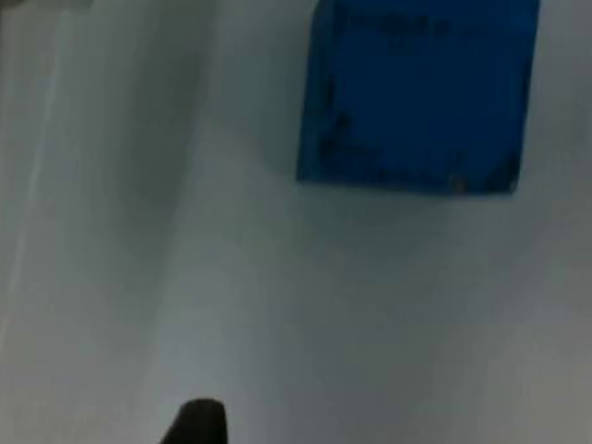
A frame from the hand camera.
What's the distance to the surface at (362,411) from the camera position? Looking through the camera, the surface at (362,411) is about 0.241 m away.
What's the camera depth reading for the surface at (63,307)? The camera is separated from the surface at (63,307) by 0.233 m.
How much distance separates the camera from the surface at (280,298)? The range from the camera to the surface at (280,298) is 0.239 m.
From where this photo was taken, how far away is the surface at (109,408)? The surface at (109,408) sits 0.234 m from the camera.
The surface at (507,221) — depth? The depth of the surface at (507,221) is 0.244 m.
